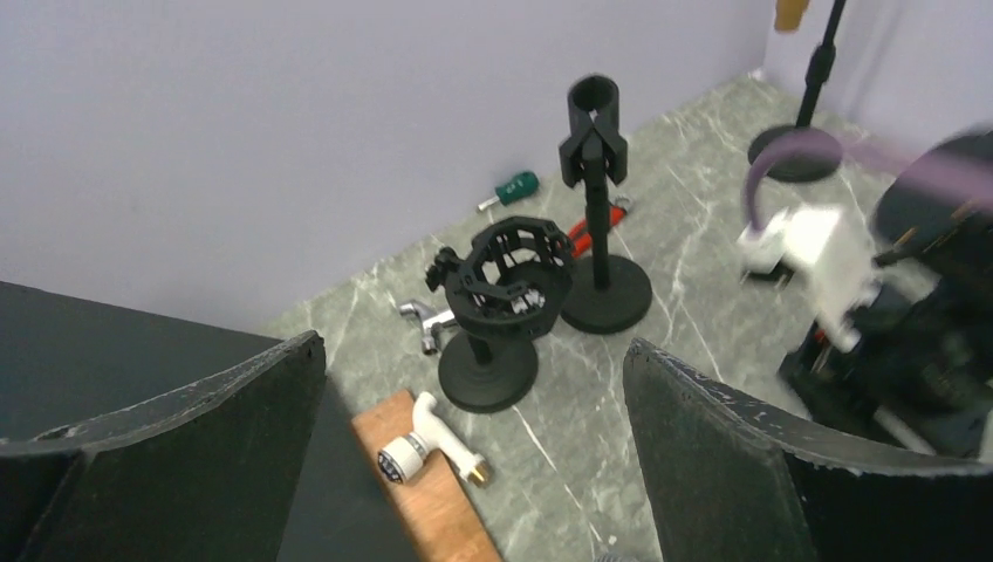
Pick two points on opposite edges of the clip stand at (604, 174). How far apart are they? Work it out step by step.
Actual size ~ 26.0 cm
Opposite edges: (603, 76), (607, 332)
Apparent size = sqrt((607 - 603)**2 + (332 - 76)**2) = 256 px
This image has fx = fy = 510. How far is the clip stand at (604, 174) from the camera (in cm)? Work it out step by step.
Depth = focal length * actual size / apparent size = 510 * 26.0 / 256 = 51.8 cm
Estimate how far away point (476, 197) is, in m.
0.712
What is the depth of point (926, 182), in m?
0.203
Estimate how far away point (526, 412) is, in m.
0.517
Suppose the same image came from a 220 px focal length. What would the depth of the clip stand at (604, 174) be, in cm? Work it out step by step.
Depth = focal length * actual size / apparent size = 220 * 26.0 / 256 = 22.3 cm
